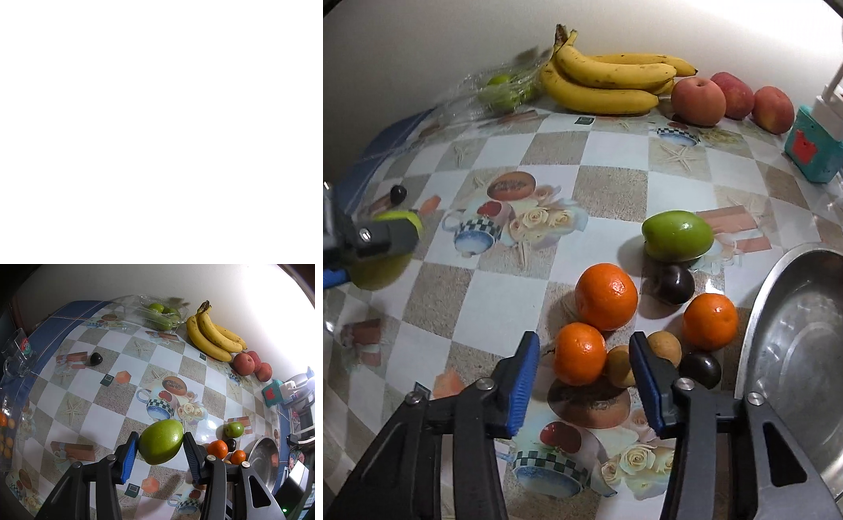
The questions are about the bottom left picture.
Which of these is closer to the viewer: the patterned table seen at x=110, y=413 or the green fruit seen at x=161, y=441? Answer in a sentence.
Comparing the patterned table seen at x=110, y=413 with the green fruit seen at x=161, y=441, the nearer to the camera is the green fruit.

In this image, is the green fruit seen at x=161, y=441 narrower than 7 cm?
yes

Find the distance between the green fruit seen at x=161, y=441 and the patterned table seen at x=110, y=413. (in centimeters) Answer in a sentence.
The segment joining the green fruit seen at x=161, y=441 and the patterned table seen at x=110, y=413 has a length of 13.2 cm.

